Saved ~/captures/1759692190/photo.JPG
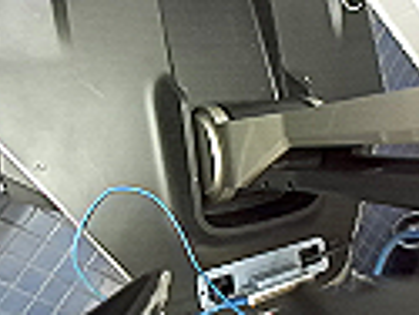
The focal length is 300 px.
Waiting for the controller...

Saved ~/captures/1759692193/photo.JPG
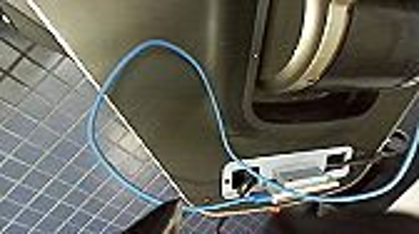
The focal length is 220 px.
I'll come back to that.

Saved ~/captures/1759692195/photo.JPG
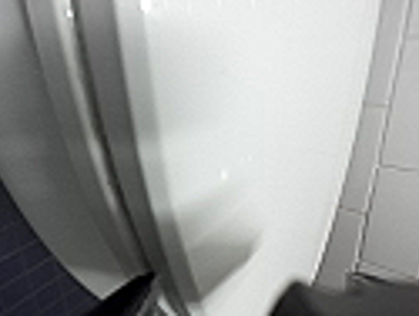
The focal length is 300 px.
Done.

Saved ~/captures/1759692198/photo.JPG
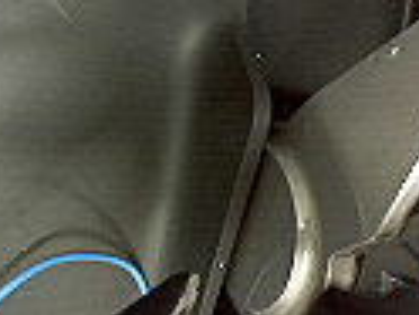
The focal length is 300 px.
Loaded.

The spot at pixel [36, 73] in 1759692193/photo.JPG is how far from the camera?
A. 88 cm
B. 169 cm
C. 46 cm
C
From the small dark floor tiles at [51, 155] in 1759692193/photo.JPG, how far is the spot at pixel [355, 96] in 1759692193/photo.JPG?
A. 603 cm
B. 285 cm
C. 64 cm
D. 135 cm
C
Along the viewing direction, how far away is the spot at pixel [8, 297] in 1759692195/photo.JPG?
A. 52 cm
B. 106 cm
A
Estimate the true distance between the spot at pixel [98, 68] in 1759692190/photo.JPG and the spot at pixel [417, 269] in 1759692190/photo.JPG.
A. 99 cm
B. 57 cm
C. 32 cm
A
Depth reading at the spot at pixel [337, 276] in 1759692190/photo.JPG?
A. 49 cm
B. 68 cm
A
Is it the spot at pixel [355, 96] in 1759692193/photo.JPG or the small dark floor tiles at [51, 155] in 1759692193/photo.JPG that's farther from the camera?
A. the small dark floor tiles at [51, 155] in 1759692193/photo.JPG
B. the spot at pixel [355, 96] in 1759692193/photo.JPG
A
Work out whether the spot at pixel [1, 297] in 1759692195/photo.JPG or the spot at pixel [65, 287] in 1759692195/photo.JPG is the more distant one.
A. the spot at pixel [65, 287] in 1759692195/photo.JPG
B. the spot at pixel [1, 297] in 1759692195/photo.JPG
A
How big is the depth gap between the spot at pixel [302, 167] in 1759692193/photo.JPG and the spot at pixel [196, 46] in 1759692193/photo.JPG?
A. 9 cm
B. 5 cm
A
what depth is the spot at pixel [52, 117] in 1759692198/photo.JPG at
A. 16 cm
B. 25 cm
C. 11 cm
A
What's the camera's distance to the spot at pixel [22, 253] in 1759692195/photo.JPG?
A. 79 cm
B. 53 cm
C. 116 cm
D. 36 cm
B
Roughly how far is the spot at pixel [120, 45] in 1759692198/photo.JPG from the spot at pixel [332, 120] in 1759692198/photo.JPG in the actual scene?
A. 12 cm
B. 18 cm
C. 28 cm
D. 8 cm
A
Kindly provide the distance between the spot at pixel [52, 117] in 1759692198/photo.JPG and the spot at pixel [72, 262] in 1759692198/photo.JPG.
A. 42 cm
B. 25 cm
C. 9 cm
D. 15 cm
C
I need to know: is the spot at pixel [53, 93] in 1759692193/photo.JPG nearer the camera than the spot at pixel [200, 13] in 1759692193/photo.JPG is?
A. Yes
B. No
B
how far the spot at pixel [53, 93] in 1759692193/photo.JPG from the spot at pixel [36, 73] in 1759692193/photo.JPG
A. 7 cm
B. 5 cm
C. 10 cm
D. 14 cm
B
